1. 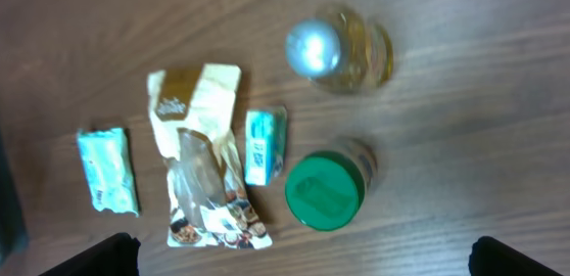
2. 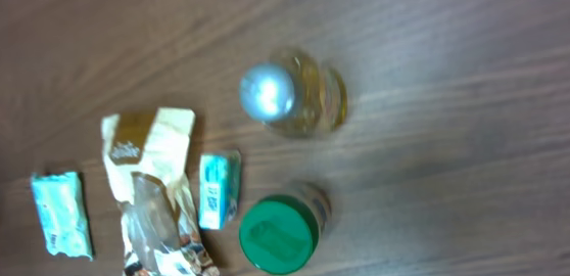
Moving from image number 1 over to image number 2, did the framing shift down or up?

up

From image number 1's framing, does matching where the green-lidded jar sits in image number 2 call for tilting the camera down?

no

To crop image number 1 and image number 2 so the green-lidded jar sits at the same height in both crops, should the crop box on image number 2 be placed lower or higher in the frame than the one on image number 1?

lower

